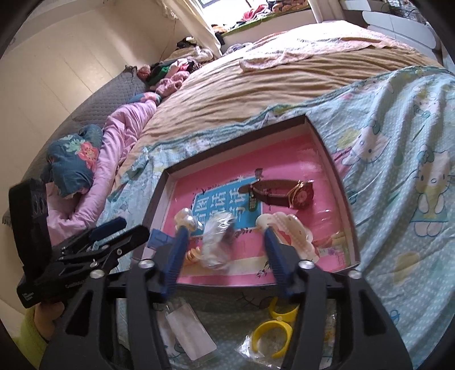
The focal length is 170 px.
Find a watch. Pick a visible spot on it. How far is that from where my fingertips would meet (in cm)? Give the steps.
Where the fingertips would meet: pixel (227, 235), depth ~ 12.9 cm
Watch: pixel (294, 194), depth ~ 17.8 cm
Forward = object depth - fingertip depth = 17.8 - 12.9 = 4.9 cm
Right of the fingertips ~ 7.3 cm
Down from the fingertips ~ -2.9 cm
Straight-line distance = sqrt(forward**2 + right**2 + down**2) = sqrt(4.9**2 + 7.3**2 + (-2.9)**2) = 9.3 cm
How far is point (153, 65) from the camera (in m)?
1.67
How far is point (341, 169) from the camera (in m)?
0.19
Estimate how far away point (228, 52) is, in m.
1.85
